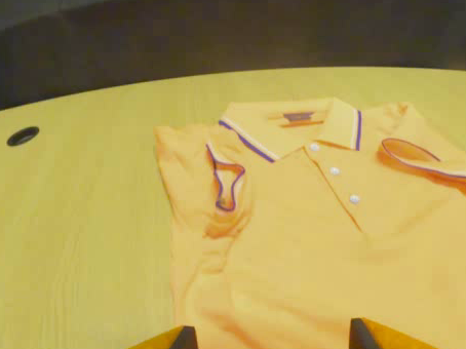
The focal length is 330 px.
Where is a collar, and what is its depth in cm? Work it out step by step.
Position in the image: (274, 125)
Opposite edges: (236, 133), (362, 126)
Size in the image = sqrt((362 - 236)^2 + (133 - 126)^2) = 126 px
Physical size: about 14.8 cm
Depth = focal length * physical size / size in the image = 330 * 14.8 / 126 = 38.8 cm
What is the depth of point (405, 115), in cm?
39.2
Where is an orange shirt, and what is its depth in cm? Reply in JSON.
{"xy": [343, 220], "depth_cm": 25.9}
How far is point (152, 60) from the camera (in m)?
0.551
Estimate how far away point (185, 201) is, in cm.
26.9
